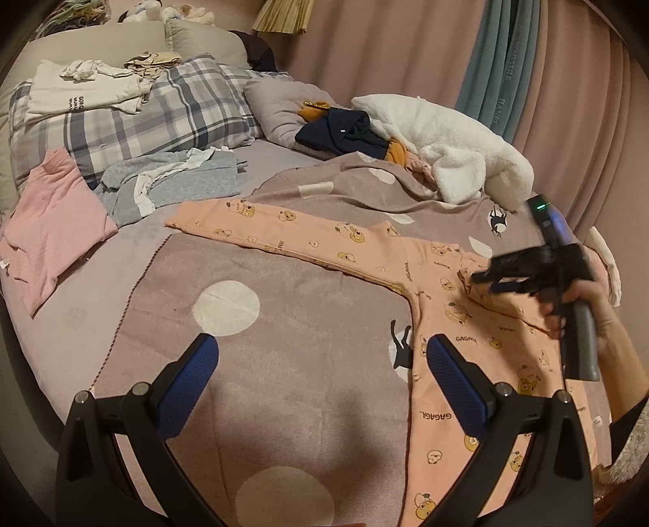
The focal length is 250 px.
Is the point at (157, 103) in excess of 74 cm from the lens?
no
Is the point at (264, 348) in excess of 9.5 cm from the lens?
yes
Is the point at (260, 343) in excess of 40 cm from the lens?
no
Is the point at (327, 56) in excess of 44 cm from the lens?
yes
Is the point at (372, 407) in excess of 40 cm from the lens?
no
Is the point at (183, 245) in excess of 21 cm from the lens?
yes
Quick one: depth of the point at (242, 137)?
60.6 cm
